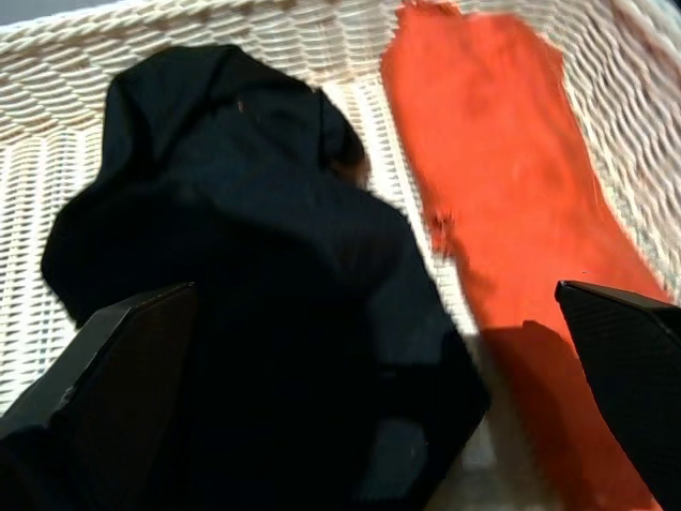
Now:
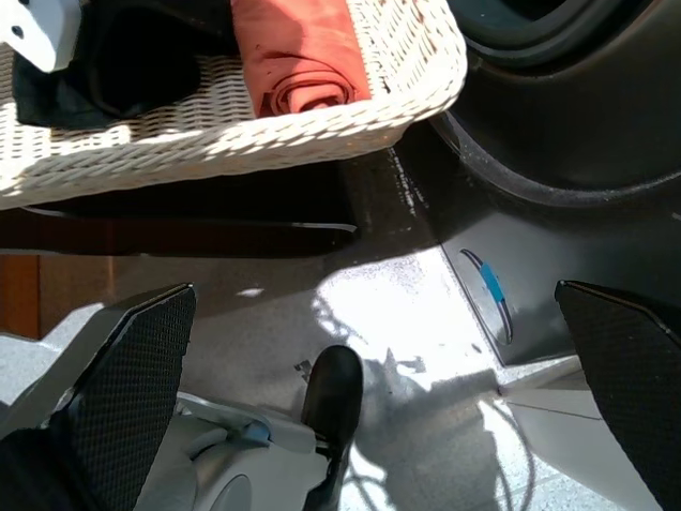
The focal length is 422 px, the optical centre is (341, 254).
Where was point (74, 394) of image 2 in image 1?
on the gripper
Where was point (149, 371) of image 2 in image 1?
on the gripper
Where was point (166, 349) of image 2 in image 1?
on the gripper
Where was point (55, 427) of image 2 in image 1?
on the gripper
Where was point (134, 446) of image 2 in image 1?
on the gripper
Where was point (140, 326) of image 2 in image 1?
on the gripper
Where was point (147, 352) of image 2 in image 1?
on the gripper
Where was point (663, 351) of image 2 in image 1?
on the gripper
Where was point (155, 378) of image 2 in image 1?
on the gripper
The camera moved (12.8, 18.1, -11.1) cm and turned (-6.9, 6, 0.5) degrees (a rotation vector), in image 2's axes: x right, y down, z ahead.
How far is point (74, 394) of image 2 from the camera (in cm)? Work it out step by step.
Match in image 1: it moves with the camera, so can't triangulate
Depth by eye ≈ 6.4 cm
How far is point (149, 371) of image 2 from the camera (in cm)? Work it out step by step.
Match in image 1: it moves with the camera, so can't triangulate
Depth by eye ≈ 8.3 cm
